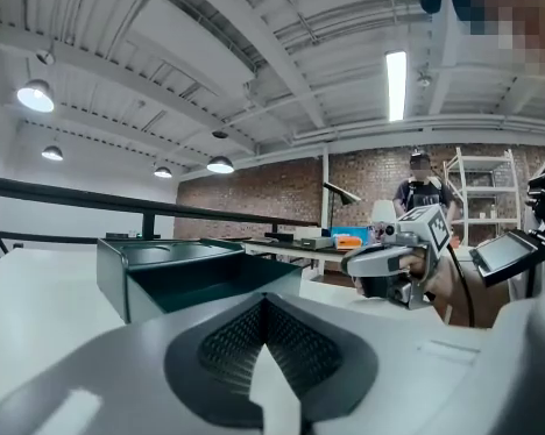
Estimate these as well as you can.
The spot at pixel (397, 134) is how far from the camera, in feet?
about 8.8 feet

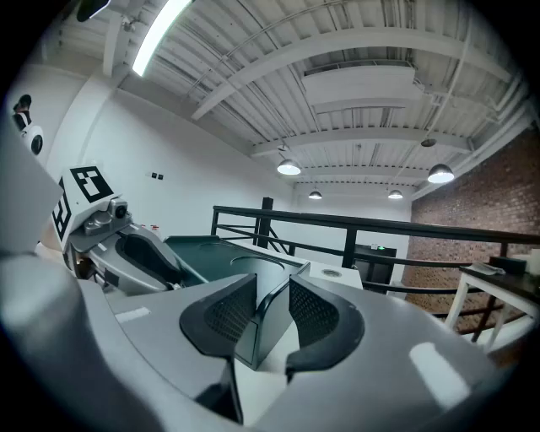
The spot at pixel (284, 109) is how far from the camera, in feet?
about 7.0 feet

